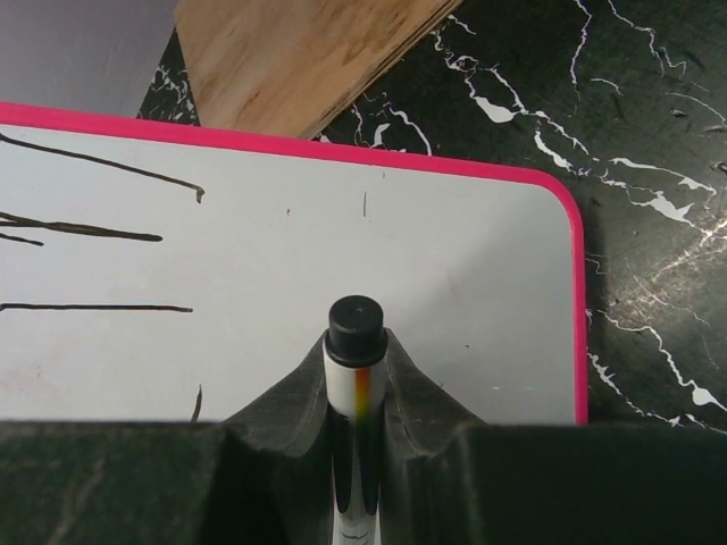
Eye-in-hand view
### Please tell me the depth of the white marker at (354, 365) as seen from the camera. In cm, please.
9.3 centimeters

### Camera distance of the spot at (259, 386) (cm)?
15.3 centimeters

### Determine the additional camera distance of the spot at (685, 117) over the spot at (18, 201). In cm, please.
7.4 centimeters

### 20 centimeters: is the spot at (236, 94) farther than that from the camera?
yes

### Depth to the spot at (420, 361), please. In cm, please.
17.5 centimeters

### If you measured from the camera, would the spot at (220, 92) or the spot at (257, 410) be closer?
the spot at (257, 410)

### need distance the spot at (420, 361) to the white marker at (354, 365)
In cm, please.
8.6 centimeters

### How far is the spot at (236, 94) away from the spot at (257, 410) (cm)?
35.7 centimeters

